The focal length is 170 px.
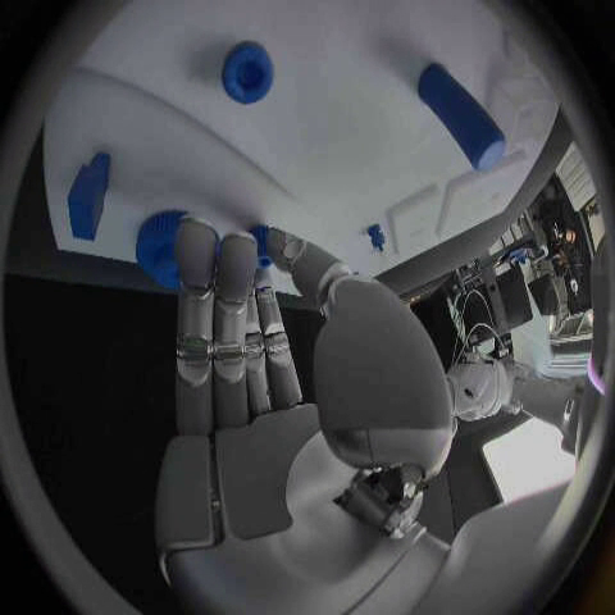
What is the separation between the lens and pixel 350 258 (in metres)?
0.20

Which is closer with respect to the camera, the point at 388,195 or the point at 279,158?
the point at 279,158

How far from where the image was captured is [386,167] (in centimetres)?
8.7

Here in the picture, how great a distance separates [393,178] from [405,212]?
41 millimetres

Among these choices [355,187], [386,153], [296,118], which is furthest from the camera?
[355,187]

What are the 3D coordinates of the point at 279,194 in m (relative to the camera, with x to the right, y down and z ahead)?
(-0.014, -0.055, 0.097)

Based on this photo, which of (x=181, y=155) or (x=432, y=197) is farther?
(x=432, y=197)

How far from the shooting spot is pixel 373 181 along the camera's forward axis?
3.87 inches

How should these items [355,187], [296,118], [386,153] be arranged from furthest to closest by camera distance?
[355,187] → [386,153] → [296,118]

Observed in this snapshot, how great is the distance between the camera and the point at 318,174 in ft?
0.28

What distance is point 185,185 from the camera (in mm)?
68

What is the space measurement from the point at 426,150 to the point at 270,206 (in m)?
0.11

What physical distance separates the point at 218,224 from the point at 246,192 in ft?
0.09

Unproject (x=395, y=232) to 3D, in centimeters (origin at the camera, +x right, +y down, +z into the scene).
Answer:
(9.7, -6.2, 15.9)

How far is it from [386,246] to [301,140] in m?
0.17

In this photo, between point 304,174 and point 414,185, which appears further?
point 414,185

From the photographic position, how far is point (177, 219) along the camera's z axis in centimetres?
7.9

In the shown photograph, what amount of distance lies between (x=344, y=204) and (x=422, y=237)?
0.14 metres

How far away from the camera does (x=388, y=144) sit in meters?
0.07

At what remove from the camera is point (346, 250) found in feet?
0.60

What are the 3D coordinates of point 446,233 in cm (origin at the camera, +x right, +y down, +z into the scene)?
(21.7, -8.8, 19.9)

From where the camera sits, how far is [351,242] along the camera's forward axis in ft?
0.56
